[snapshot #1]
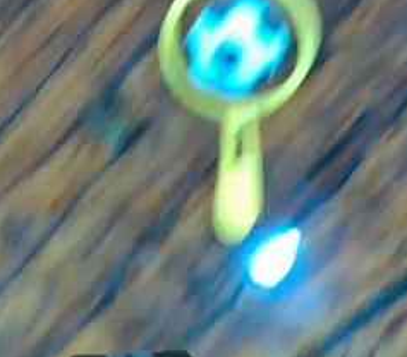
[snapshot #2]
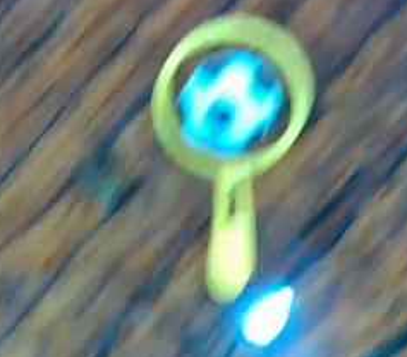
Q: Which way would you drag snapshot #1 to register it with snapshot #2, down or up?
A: down
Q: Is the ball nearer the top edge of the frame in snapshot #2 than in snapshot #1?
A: no
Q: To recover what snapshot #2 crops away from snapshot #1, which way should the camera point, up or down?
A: down
